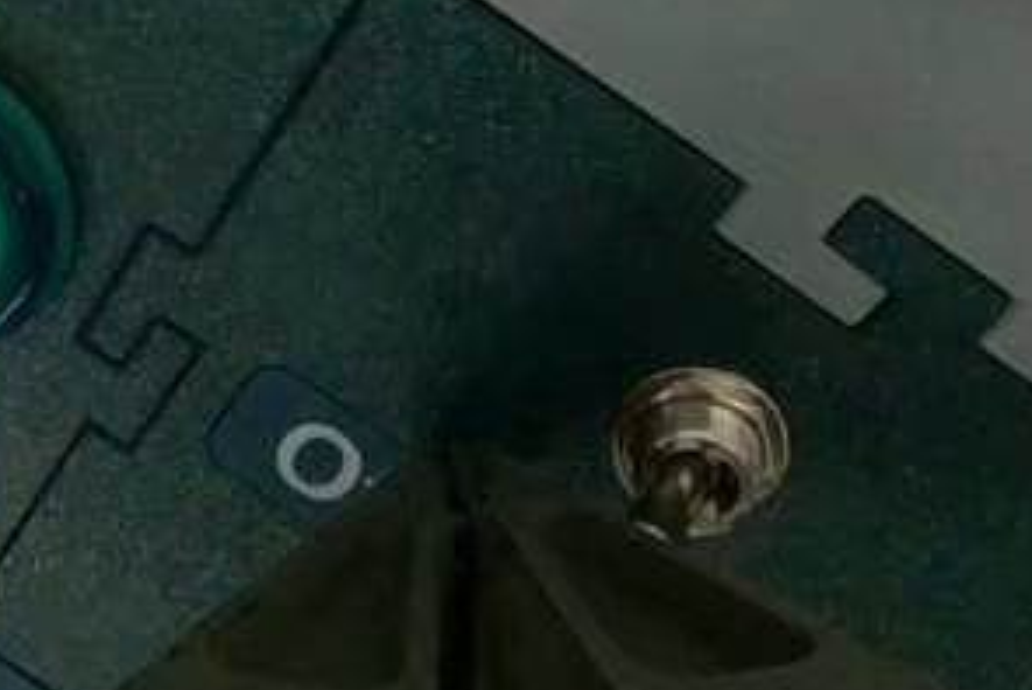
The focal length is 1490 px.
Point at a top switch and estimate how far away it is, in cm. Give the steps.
Position in the image: (694, 446)
Edge pixels: (610, 453), (788, 453)
Size in pixels = 788 - 610 = 178 px
Actual size ≈ 1.7 cm
Depth = focal length × actual size / size in pixels = 1490 × 1.7 / 178 = 14.2 cm
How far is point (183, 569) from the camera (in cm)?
16.3
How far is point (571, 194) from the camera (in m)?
0.135
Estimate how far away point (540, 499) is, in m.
0.122
